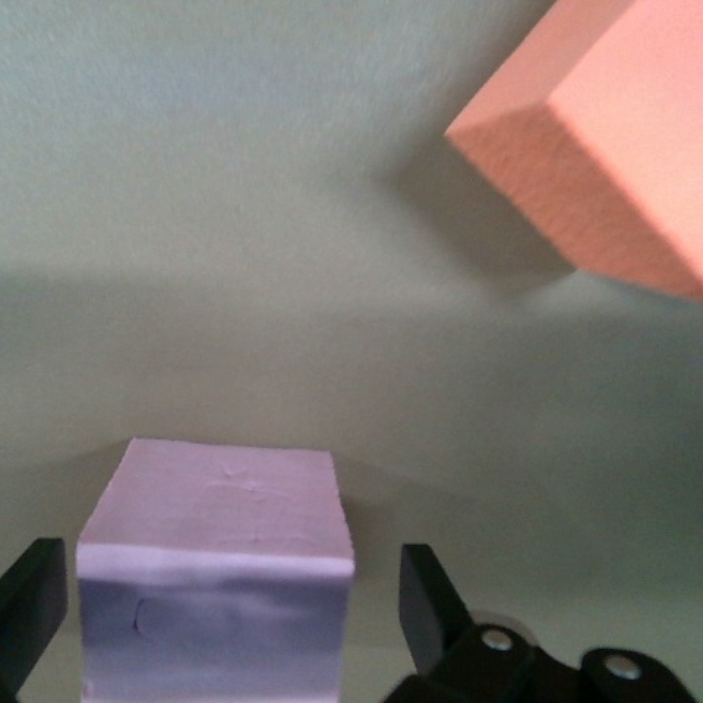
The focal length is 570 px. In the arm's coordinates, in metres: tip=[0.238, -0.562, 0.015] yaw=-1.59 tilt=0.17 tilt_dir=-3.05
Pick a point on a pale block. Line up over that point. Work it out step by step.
Pale block: at (217, 571)
Spot straight below the gripper: (234, 572)
Gap right in the image ≈ -0.001 m
Gap up in the image ≈ 0.023 m
Image right, in the arm's axes = (cos(yaw), sin(yaw)) = (cos(-1.59), sin(-1.59)) = (-0.019, -1.000)
Image up, in the arm's axes = (-sin(yaw), cos(yaw)) = (1.000, -0.019)
Move = gap right × image right + gap up × image up = -0.001 × (-0.019, -1.000) + 0.023 × (1.000, -0.019) = (0.023, 0.001) m
New position = tip + move = (0.238, -0.562) + (0.023, 0.001) = (0.261, -0.561) m
Distance to move = √(0.023² + 0.001²) = 0.023 m
Already lined up (within 0.02 m)? 0.023 ≥ 0.02, so no
